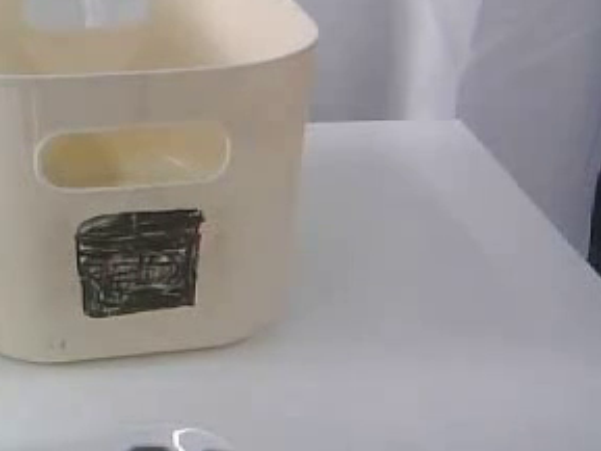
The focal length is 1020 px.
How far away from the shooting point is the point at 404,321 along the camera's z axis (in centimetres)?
51.6

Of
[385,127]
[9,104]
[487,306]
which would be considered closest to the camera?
[9,104]

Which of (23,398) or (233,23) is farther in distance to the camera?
(233,23)

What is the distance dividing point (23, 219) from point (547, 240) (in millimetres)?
316

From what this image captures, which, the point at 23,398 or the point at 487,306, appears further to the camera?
the point at 487,306

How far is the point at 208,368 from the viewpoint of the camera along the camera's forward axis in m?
0.470

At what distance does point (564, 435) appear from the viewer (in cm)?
44.2

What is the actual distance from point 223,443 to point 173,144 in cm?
20.2

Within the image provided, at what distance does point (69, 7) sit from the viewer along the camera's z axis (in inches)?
25.96

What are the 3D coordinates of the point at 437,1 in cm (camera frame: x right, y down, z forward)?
(9.8, -16.3, 76.7)

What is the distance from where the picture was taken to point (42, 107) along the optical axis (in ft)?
1.261

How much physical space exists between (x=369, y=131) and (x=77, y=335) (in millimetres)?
347

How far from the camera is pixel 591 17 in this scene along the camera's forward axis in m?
0.789

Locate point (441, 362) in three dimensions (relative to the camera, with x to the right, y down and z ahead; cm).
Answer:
(6.5, 6.4, 48.5)

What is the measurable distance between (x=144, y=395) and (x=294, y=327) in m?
0.090

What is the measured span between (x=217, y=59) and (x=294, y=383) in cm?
22.1

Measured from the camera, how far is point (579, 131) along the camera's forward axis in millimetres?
835

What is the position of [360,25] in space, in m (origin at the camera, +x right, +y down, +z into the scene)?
(0.044, -0.150, 0.784)

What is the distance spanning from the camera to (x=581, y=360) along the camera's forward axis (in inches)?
19.39

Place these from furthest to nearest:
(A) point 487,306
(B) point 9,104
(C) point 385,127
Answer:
(C) point 385,127
(A) point 487,306
(B) point 9,104

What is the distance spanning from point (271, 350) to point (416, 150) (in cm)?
27.1

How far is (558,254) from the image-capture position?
0.588m

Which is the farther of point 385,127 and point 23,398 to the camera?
point 385,127
